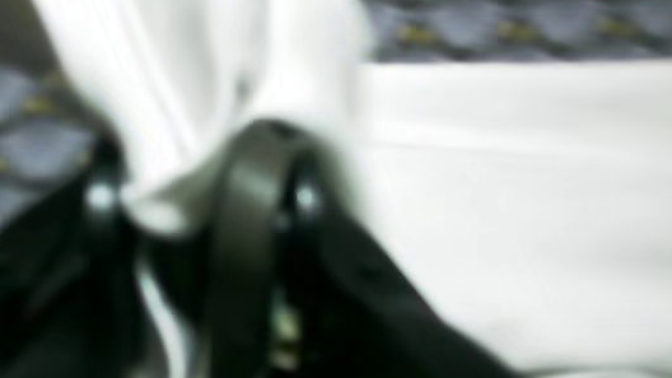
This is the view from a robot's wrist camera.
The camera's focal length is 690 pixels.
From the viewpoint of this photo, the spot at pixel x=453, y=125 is twenty-four centimetres away.
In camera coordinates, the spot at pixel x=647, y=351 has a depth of twenty-four centimetres.
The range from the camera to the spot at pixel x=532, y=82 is twenty-six centimetres.
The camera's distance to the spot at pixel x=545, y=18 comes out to twenty-seven centimetres.
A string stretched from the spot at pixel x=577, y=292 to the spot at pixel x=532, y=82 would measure seven centimetres.
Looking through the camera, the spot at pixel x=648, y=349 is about twenty-four centimetres away.
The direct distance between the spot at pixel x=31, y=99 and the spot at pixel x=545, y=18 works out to nineteen centimetres.
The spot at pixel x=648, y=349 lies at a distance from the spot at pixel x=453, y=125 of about nine centimetres.
